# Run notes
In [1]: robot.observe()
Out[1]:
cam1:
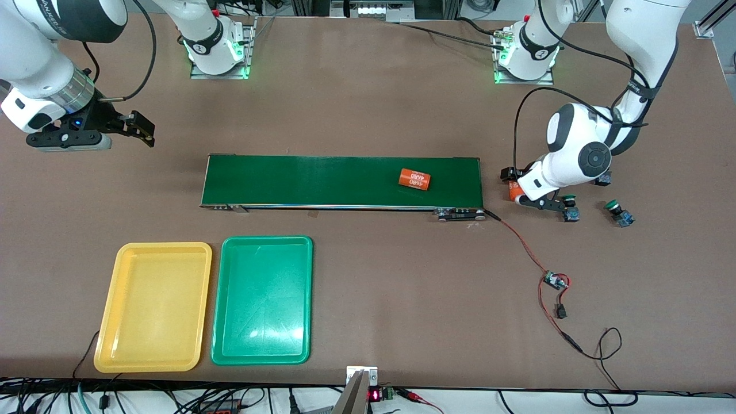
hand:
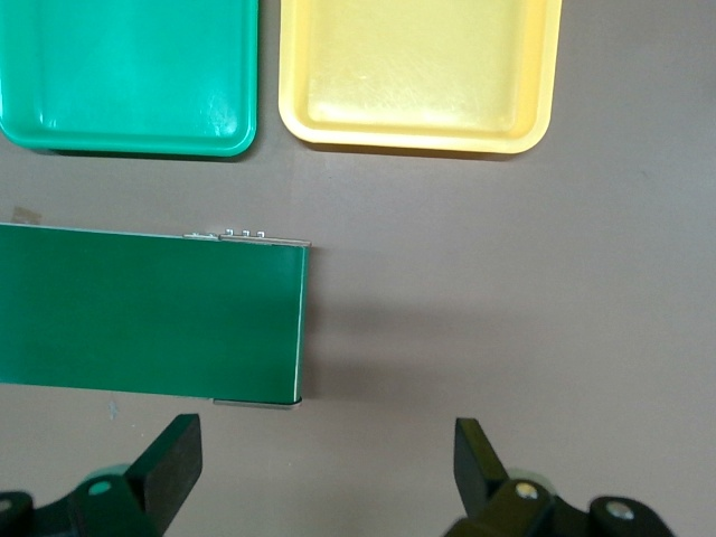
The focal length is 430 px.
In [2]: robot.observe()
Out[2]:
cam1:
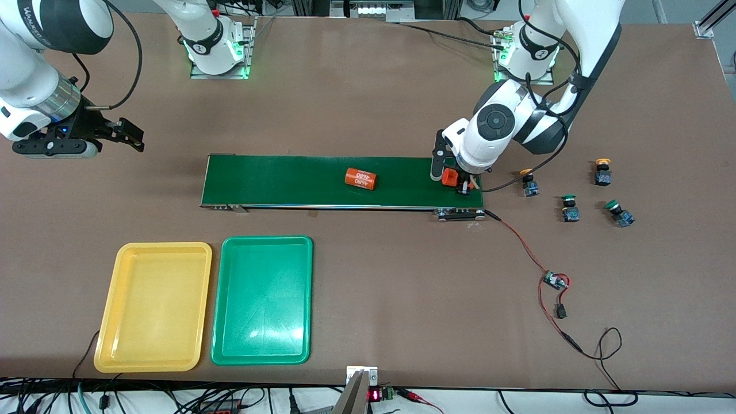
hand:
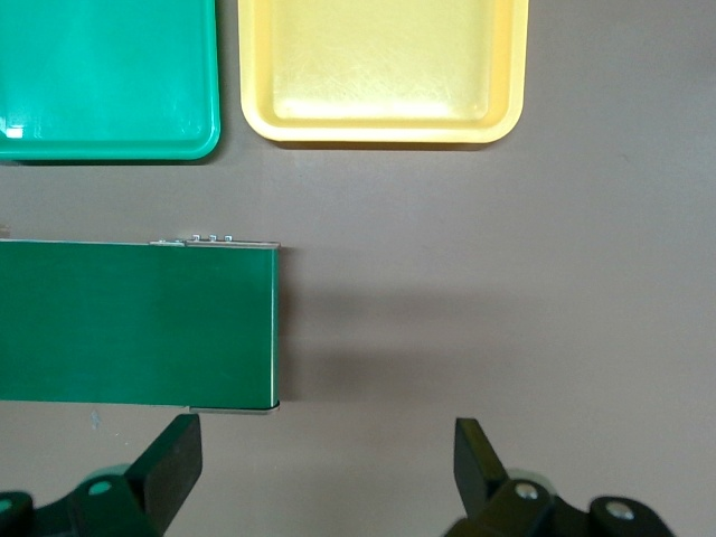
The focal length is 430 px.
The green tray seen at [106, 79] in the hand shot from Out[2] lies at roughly 42.6 cm from the camera.
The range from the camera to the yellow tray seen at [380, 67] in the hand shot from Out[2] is 42.4 cm.
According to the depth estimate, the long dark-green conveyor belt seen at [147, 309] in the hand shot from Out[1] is 39.5 cm from the camera.
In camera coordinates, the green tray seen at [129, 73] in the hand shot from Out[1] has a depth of 43.7 cm.
